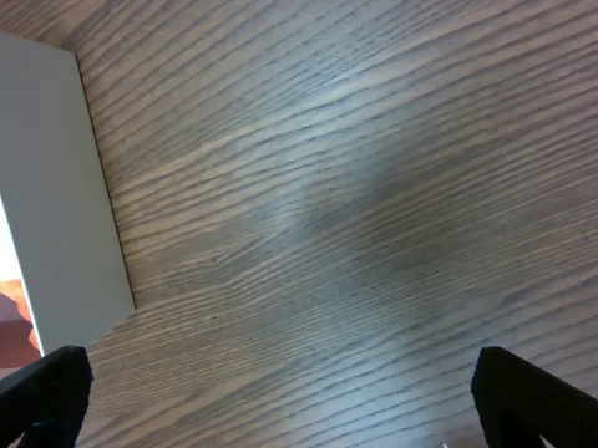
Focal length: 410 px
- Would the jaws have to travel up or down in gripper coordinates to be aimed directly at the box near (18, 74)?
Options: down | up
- up
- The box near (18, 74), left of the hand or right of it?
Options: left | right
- left
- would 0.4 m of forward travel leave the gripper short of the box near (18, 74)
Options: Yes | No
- No
